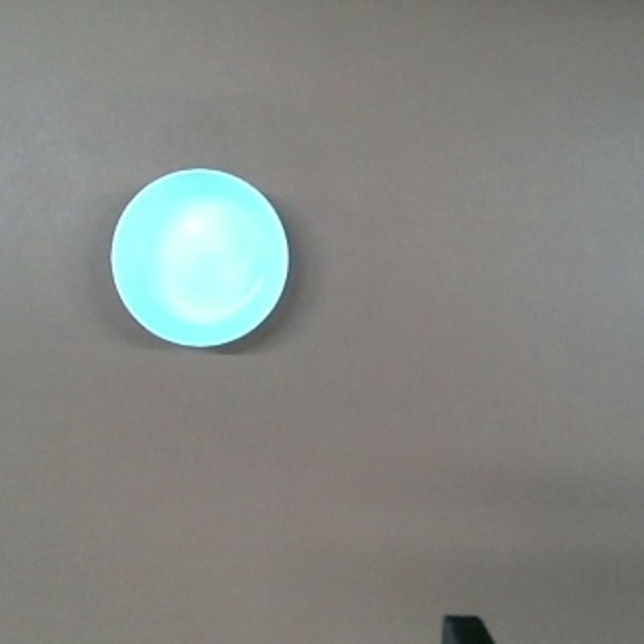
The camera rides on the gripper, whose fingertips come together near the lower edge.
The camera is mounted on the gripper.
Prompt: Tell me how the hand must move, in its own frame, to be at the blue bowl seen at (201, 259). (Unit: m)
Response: left by 0.036, up by 0.078 and forward by 0.409

